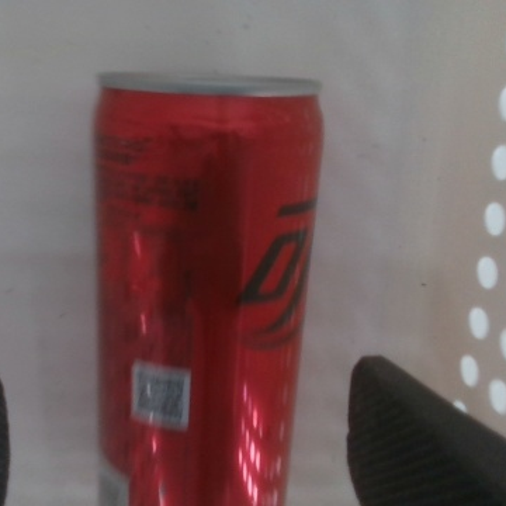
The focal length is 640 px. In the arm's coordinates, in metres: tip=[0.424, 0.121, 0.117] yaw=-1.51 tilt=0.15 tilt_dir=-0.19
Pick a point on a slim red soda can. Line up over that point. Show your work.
Slim red soda can: pixel (204, 281)
Spot straight below the gripper: (173, 342)
Error right in the image ≈ 0.008 m
Error up in the image ≈ 0.016 m
Image right, in the arm's axes = (cos(yaw), sin(yaw)) = (cos(-1.51), sin(-1.51)) = (0.061, -0.998)
Image up, in the arm's axes = (-sin(yaw), cos(yaw)) = (0.998, 0.061)
Move = error right × image right + error up × image up = 0.008 × (0.061, -0.998) + 0.016 × (0.998, 0.061) = (0.016, -0.007) m
Goal = tip + move = (0.424, 0.121) + (0.016, -0.007) = (0.440, 0.114) m
Distance to move = √(0.016² + (-0.007)²) = 0.017 m
Lined up already (within 0.02 m)? 0.017 < 0.02, so yes
